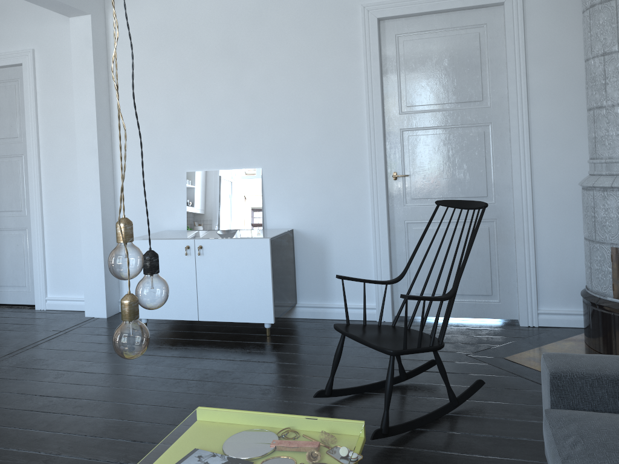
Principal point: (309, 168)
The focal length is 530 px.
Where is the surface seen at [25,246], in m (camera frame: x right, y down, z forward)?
(-2.78, 0.76, 5.20)

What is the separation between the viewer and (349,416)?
103 inches

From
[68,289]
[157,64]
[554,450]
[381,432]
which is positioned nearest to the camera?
[554,450]

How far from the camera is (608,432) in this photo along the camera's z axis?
5.26 ft

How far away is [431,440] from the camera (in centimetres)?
235

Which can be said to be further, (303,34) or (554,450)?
(303,34)

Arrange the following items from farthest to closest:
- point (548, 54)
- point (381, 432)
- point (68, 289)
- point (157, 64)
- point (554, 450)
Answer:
point (68, 289), point (157, 64), point (548, 54), point (381, 432), point (554, 450)

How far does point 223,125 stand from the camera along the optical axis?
14.8 feet

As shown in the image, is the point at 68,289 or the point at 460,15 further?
the point at 68,289

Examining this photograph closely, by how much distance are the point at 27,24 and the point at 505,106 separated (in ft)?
14.4

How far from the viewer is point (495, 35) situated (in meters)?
3.94

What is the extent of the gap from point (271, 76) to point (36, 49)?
239 cm

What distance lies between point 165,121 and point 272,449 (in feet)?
21.4

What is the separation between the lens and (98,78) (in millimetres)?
4684

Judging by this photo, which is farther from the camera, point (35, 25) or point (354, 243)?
point (35, 25)

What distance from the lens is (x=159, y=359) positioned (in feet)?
11.6

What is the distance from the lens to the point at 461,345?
11.5 feet

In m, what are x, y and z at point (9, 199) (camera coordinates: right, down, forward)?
(-2.94, 0.30, 5.23)

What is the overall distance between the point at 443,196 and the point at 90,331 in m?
3.00

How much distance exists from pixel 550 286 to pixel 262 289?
81.5 inches

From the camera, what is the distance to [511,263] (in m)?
3.94

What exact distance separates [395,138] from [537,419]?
2.23 meters

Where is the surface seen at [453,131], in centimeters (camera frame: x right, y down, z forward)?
(110, -28, 404)
